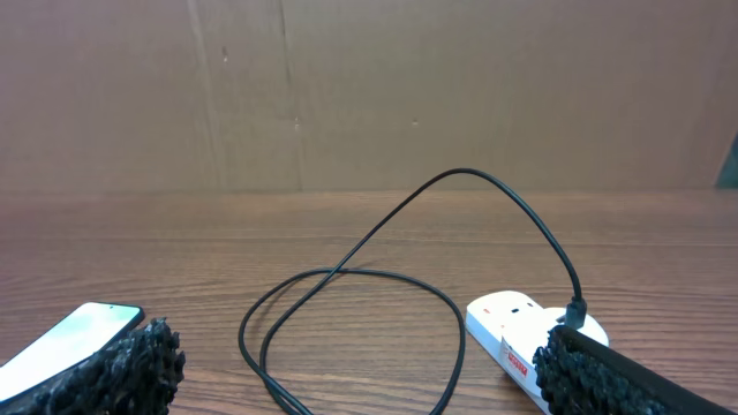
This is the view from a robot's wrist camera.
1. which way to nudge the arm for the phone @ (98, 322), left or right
Confirmed: left.
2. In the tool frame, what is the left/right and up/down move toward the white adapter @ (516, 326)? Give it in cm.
Shift 11.0 centimetres to the right and 12.4 centimetres down.
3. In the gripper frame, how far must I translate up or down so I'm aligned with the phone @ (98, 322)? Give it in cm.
The TCP, moving up or down in the end effector's frame to center on the phone @ (98, 322), needs to go 18.2 centimetres down.
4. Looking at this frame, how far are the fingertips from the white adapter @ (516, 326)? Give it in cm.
Around 21.9 centimetres, I'd say.
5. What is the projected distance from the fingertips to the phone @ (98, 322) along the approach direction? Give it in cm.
About 20.8 centimetres.
